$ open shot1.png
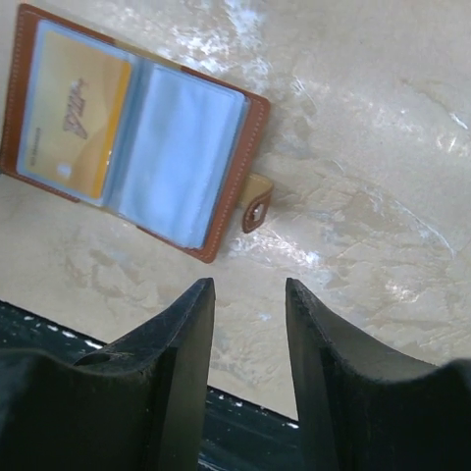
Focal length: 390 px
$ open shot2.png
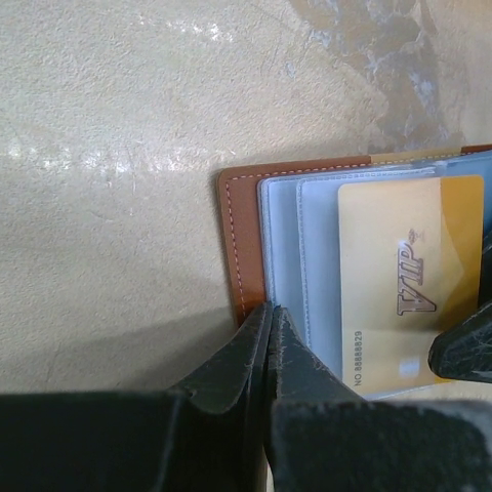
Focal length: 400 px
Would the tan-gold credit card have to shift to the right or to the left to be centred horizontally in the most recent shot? left
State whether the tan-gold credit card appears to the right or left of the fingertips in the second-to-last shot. left
